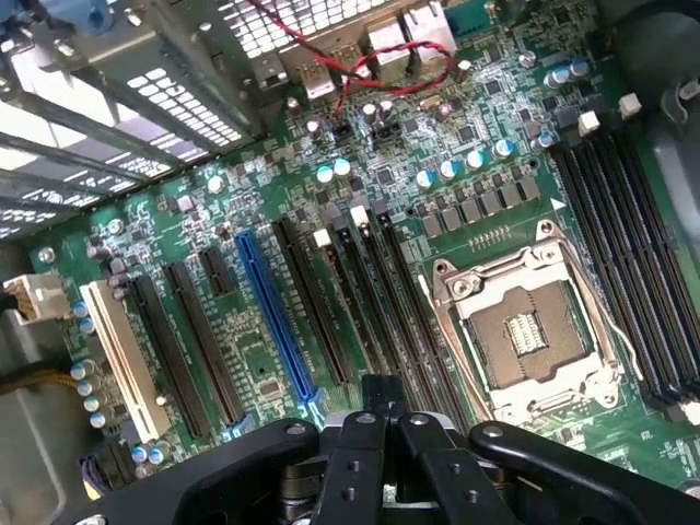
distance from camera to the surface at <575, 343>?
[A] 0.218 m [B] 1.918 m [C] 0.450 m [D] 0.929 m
[A]
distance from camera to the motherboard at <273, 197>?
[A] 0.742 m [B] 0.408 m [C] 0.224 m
[C]
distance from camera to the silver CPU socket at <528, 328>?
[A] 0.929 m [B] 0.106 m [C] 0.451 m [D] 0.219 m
[D]
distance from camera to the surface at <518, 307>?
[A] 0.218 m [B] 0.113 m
[A]
